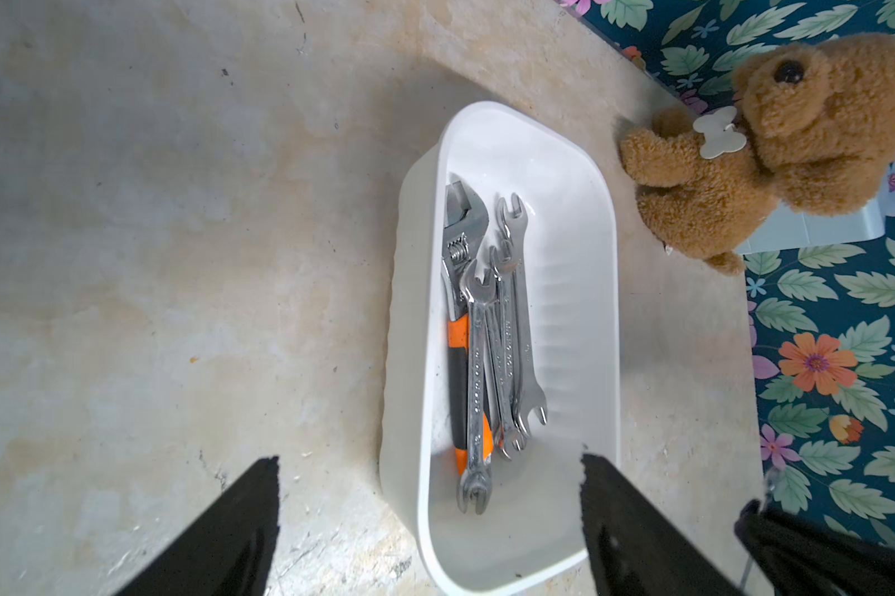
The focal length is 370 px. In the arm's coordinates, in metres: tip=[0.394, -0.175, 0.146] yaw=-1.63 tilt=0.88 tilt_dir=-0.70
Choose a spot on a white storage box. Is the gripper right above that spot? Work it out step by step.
White storage box: pixel (494, 552)
Where the gripper would land: (300, 404)
Offset right in the picture: about 0.100 m
Offset up in the picture: about -0.078 m
Picture right, in the arm's axes = (cos(yaw), sin(yaw)) = (cos(-1.63), sin(-1.63)) = (-0.059, -0.998)
Picture up, in the arm's axes = (-sin(yaw), cos(yaw)) = (0.998, -0.059)
Move = offset right * picture right + offset up * picture up = 0.100 * (-0.059, -0.998) + (-0.078) * (0.998, -0.059) = (-0.084, -0.095) m
Goal = tip + move = (0.394, -0.175) + (-0.084, -0.095) = (0.310, -0.270) m
Length of the move = sqrt((-0.084)^2 + (-0.095)^2) = 0.127 m
Lined up (within 0.02 m)? 0.127 >= 0.02, so no
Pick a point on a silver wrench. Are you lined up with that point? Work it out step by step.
Silver wrench: pixel (501, 327)
Where the gripper would land: (300, 404)
Offset right in the picture: about 0.139 m
Offset up in the picture: about 0.039 m
Picture right, in the arm's axes = (cos(yaw), sin(yaw)) = (cos(-1.63), sin(-1.63)) = (-0.059, -0.998)
Picture up, in the arm's axes = (-sin(yaw), cos(yaw)) = (0.998, -0.059)
Move = offset right * picture right + offset up * picture up = 0.139 * (-0.059, -0.998) + 0.039 * (0.998, -0.059) = (0.031, -0.141) m
Goal = tip + move = (0.394, -0.175) + (0.031, -0.141) = (0.425, -0.316) m
Length of the move = sqrt(0.031^2 + (-0.141)^2) = 0.144 m
Lined up (within 0.02 m)? 0.144 >= 0.02, so no
